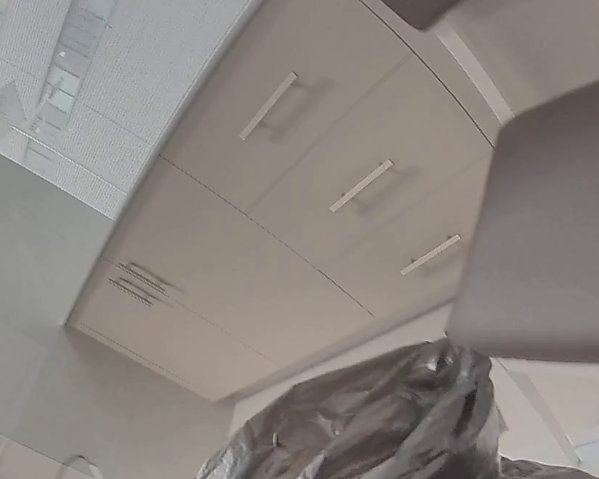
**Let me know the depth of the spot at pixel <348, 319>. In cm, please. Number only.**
101.0

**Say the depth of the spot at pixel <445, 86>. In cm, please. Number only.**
64.5

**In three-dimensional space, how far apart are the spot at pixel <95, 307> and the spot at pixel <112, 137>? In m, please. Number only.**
0.620

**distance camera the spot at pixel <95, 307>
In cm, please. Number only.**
107.2

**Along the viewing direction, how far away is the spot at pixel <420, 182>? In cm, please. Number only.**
75.3

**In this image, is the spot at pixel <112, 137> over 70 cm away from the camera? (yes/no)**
Yes.

